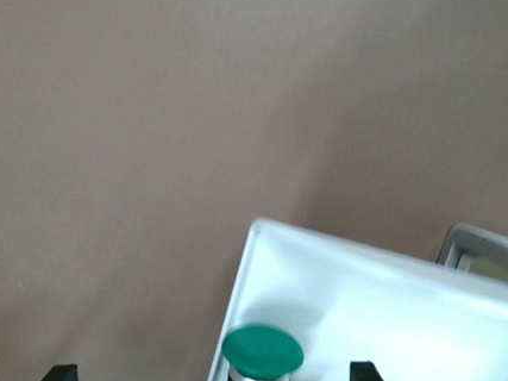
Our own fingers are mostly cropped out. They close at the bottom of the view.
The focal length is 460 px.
Sideways move to line up with the green cap, please.
Answer:
1.9 cm to the right.
How far does the TCP still need to travel forward to reach the level of the green cap?
(A) 2.4 cm
(B) 4.7 cm
(C) 9.2 cm
Answer:
(B) 4.7 cm
